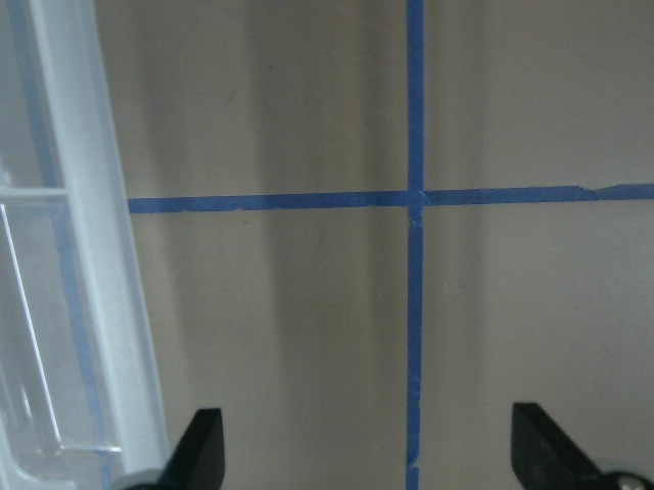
Query: Estimate depth: the surface at <429, 409>. I need it in m. Just the number.
Result: 0.345
Query: At what distance from the camera does the surface at <382, 142> appear (m)? Just the number.
Result: 0.297
Query: How far into the scene is the surface at <121, 66>, counting from the camera (m)? Just the number.
Result: 0.292
Query: Quick one: depth of the surface at <543, 138> (m)? Just the number.
Result: 0.292
Query: Please compute the straight-line distance between the surface at <543, 138> and the surface at <121, 66>. I need it in m. Just the number.
Result: 0.263
Query: Length of the straight line joining the surface at <382, 142> and the surface at <524, 195> (m)? Just the number.
Result: 0.096
Query: How much distance separates the camera from the surface at <552, 376> (m)? Just the number.
Result: 0.334
